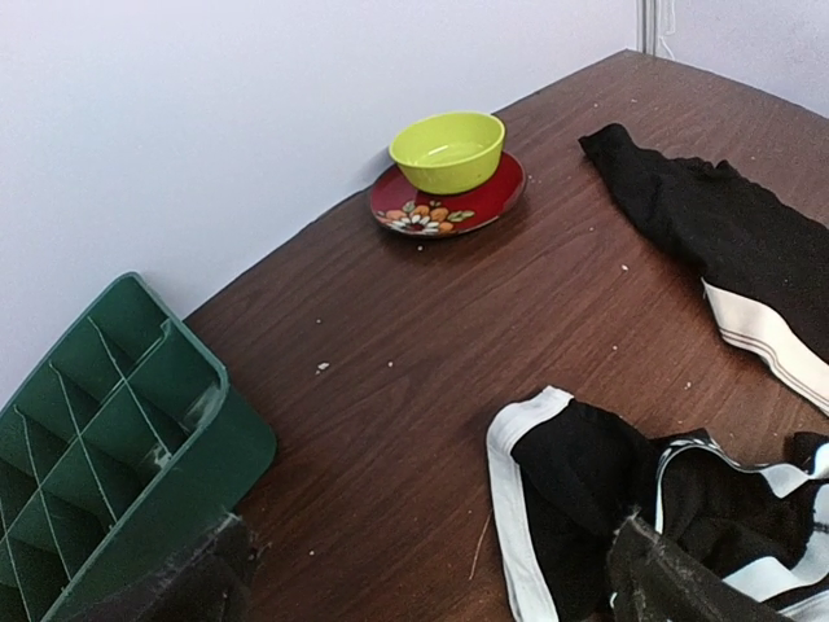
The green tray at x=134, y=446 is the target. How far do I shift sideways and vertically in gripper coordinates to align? 241 mm left and 124 mm down.
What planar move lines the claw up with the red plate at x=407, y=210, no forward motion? 23 mm left and 17 mm up.
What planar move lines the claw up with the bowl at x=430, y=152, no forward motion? 0 mm left and 72 mm up.
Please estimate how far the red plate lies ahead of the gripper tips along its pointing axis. 362 mm.
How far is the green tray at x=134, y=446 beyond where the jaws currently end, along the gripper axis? 159 mm.
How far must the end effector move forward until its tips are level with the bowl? 412 mm.
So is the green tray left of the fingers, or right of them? Left.
